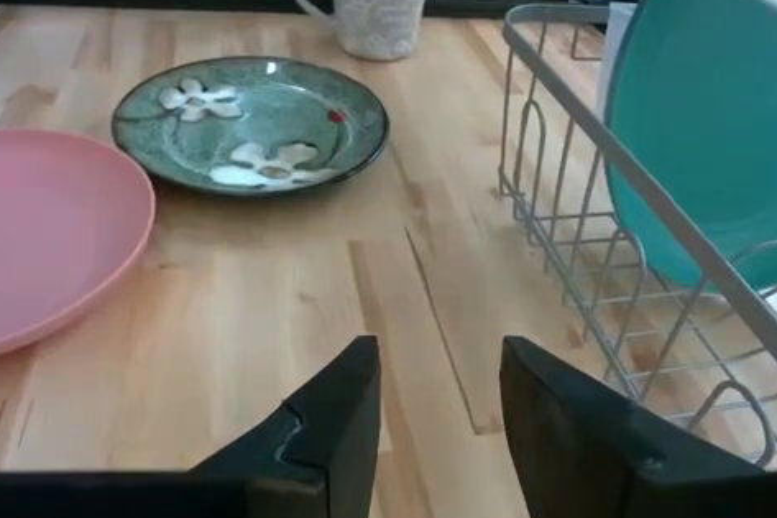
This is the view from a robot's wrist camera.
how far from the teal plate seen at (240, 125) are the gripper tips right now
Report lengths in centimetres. 39.2 cm
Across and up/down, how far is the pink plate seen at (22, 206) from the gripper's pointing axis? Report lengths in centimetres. left by 26.5 cm, then down by 2.7 cm
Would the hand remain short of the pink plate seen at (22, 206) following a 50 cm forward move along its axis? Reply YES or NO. NO
